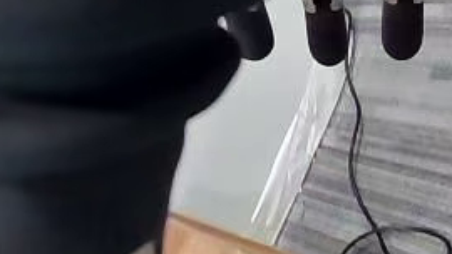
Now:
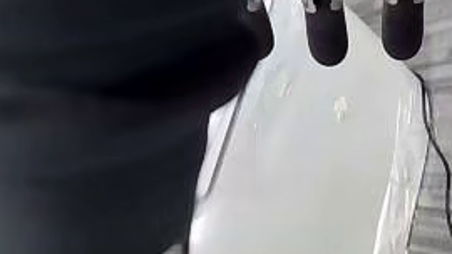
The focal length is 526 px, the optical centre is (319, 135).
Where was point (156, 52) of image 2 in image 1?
on the gripper
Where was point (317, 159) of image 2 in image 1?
hidden
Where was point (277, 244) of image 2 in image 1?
hidden
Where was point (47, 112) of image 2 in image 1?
on the gripper
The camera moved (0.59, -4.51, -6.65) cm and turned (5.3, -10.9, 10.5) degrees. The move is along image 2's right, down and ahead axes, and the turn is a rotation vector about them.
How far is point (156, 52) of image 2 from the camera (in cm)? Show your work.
In image 1: it moves with the camera, so can't triangulate
Estimated depth ~ 6.2 cm
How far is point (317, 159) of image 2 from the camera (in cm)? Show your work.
In image 1: hidden, so can't triangulate
Estimated depth ~ 90.3 cm
